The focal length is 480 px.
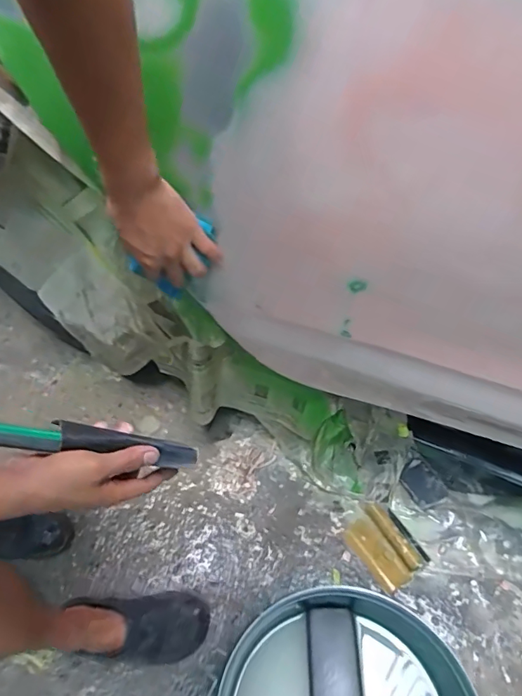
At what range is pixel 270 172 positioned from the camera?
1.791 feet

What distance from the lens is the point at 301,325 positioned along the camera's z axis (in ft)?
2.24

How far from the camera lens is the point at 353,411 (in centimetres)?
91.2

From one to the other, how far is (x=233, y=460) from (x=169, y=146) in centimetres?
68.4

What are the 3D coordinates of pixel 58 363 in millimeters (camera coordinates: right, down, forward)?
(-519, 44, 1199)

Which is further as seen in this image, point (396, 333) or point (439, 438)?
point (439, 438)

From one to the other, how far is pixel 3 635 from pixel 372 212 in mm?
667

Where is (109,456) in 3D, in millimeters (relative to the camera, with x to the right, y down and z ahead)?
(-149, 108, 455)

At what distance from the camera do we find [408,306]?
59.5cm

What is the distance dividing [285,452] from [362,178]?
26.41 inches

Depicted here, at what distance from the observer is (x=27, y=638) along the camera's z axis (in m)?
0.57

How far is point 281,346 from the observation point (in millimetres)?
735

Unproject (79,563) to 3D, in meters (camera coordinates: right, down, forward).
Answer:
(-0.368, 0.437, 0.915)

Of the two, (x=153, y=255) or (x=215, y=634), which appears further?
(x=215, y=634)

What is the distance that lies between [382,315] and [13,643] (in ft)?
2.04

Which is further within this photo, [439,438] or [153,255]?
[439,438]

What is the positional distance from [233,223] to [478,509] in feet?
2.58

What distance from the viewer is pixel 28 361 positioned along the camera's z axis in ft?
3.92

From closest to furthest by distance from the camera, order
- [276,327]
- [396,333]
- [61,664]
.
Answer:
[396,333] < [276,327] < [61,664]

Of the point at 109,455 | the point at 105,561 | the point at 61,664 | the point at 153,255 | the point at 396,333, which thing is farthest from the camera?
the point at 105,561

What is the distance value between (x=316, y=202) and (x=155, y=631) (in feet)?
2.34

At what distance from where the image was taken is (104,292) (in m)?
0.93

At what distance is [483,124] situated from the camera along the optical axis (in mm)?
445
